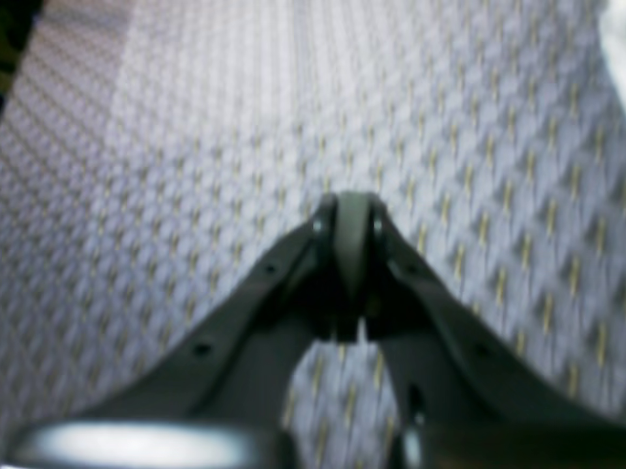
Tell me the distance from the viewpoint to the spot at pixel (600,40).

0.231 m.

please estimate depth for the spot at pixel (283,214)

0.267 m.

What is the Euclidean distance between the patterned cloth at (244,129) and the spot at pixel (600,40)?

0.278 m.

